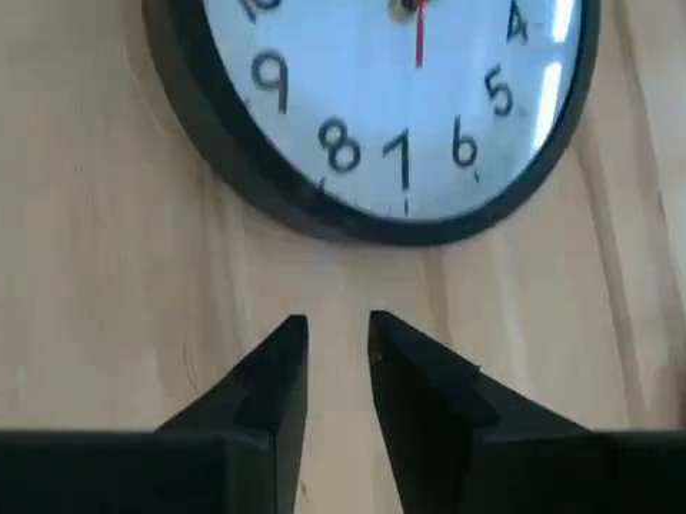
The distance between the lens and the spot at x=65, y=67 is 0.186 metres.
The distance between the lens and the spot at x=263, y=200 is 0.197 metres.
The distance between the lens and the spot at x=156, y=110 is 0.199 metres.
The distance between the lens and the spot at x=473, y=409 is 0.064 metres.
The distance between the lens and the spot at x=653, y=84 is 0.321 metres.
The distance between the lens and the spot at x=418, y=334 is 0.093 metres.
